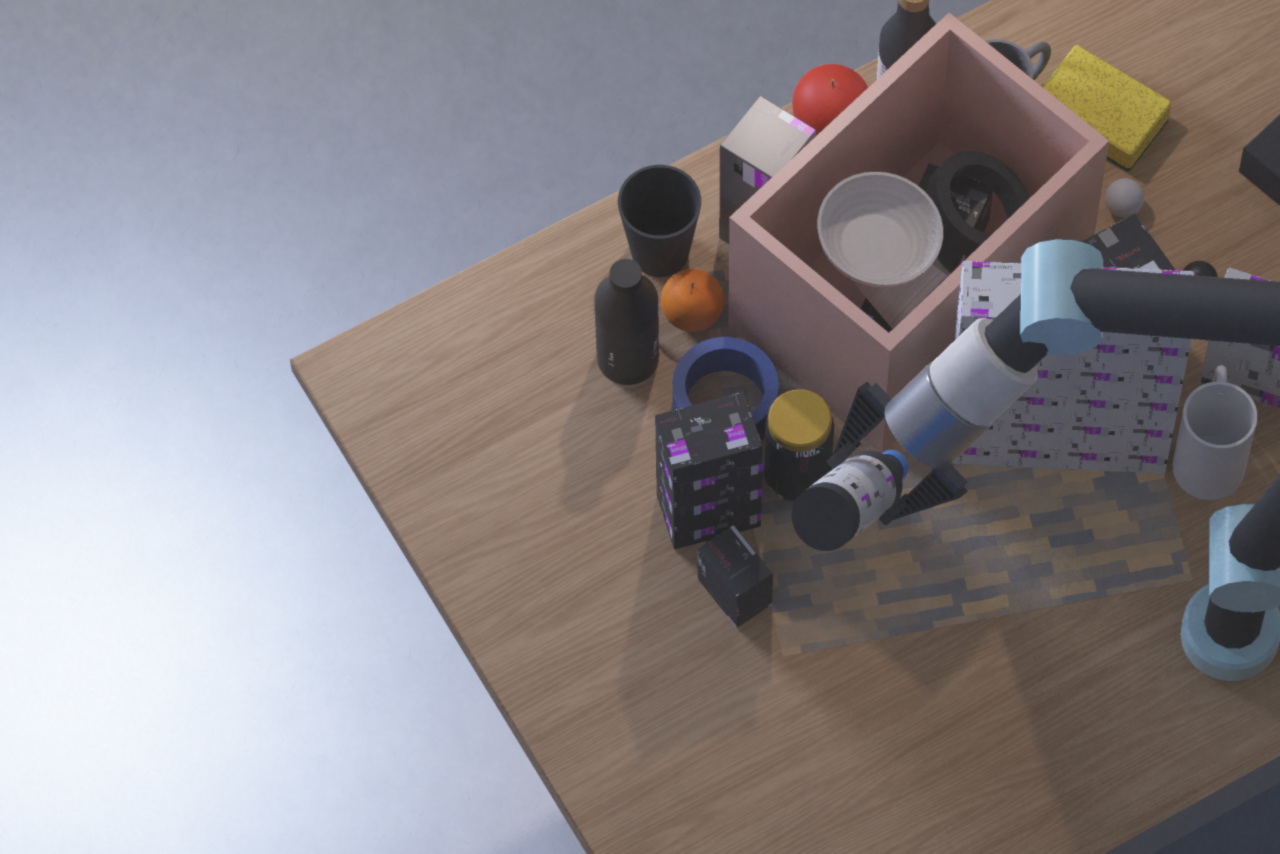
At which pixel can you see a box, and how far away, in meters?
(735, 576), 4.577 meters

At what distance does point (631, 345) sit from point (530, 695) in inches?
13.56

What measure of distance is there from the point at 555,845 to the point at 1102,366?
1.28m

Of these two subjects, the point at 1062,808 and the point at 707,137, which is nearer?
the point at 1062,808

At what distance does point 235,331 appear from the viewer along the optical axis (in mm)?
5833

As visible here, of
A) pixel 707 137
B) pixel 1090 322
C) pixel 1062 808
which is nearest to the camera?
pixel 1090 322

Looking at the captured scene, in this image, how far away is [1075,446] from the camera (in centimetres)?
465.3

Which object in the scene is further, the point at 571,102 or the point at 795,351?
the point at 571,102

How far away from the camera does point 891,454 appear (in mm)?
4436

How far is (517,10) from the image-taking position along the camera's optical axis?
601.8 centimetres

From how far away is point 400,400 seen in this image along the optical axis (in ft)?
15.55

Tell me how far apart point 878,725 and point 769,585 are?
0.537 ft

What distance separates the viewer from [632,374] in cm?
472.3

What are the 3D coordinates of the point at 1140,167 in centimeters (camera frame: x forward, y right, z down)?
(483.9, 48.7, -25.3)

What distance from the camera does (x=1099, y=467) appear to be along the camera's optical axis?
469.1 cm

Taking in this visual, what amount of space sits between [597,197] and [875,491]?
1622 mm

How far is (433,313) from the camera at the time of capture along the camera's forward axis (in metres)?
4.78

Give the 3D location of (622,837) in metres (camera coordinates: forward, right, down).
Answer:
(4.543, -0.016, 0.375)
